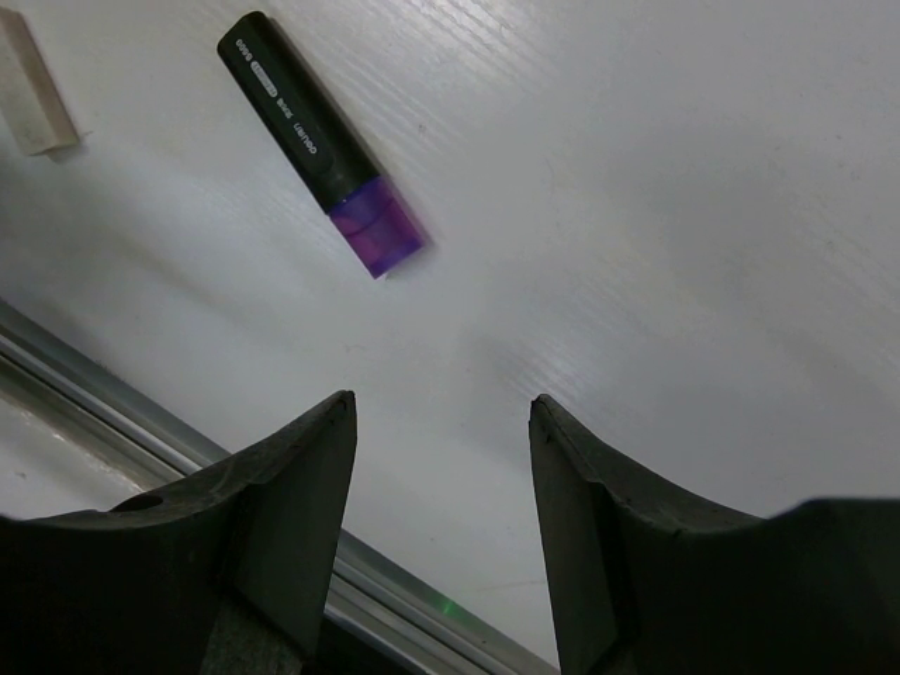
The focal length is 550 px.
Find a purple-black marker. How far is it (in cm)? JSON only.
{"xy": [298, 113], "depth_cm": 20.4}
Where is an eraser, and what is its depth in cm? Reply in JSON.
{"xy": [42, 127], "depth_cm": 22.8}
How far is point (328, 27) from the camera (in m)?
0.203
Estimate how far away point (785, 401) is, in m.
0.224
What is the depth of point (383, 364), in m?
0.252
